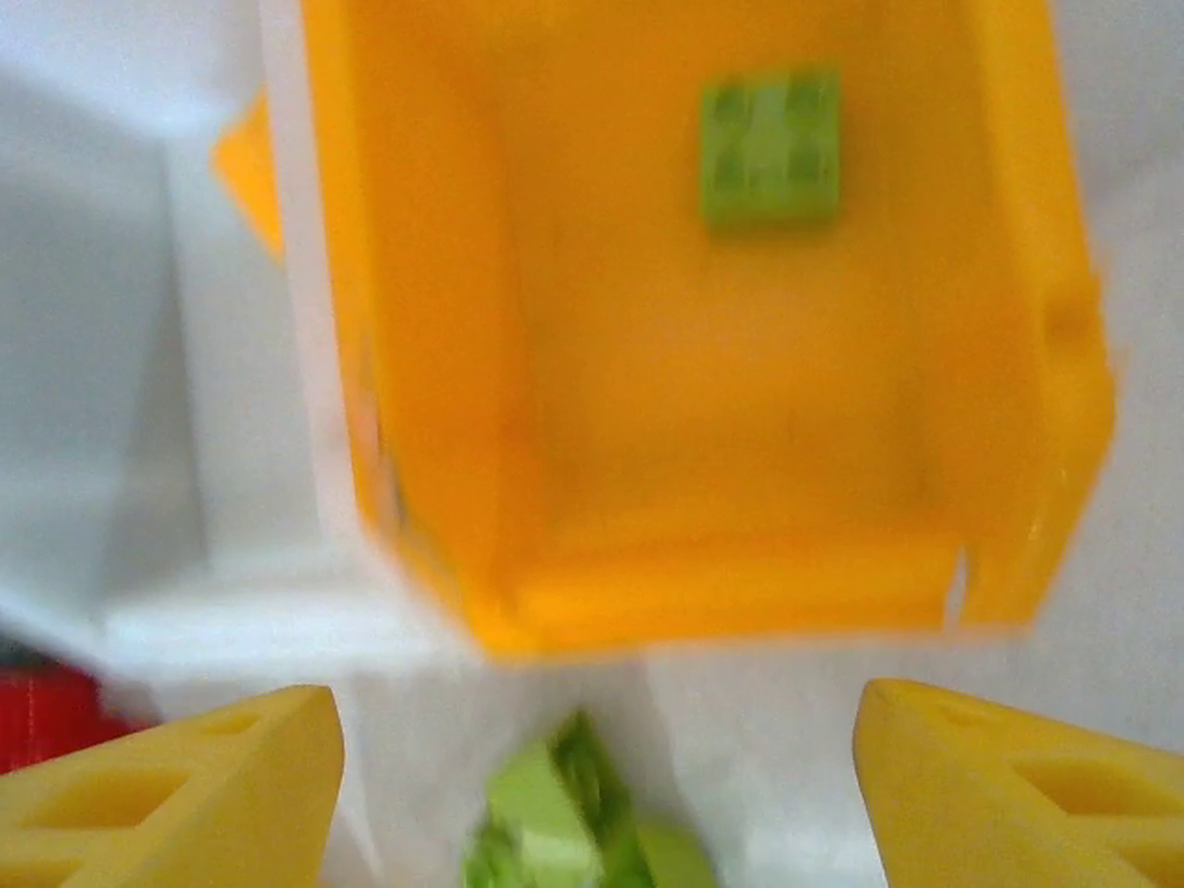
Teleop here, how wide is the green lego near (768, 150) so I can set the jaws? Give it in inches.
Just about 1.2 inches.
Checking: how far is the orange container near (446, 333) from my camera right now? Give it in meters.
It's 0.157 meters away.
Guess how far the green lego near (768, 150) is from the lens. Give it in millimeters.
That's 165 millimeters.
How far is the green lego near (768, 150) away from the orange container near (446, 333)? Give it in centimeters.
Somewhere around 8.4 centimeters.
